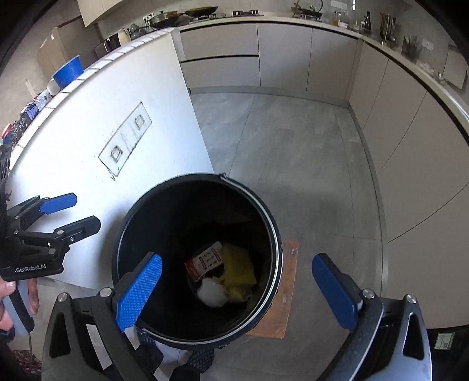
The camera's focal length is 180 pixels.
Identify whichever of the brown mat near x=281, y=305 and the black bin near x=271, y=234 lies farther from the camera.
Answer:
Farther: the brown mat
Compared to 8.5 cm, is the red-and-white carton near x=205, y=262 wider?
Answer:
no
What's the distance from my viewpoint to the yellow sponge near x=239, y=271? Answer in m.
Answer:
The yellow sponge near x=239, y=271 sits about 0.36 m away.
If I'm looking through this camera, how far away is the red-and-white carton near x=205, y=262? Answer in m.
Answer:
The depth is 0.40 m.
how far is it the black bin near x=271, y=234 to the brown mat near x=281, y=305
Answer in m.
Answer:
About 0.27 m.
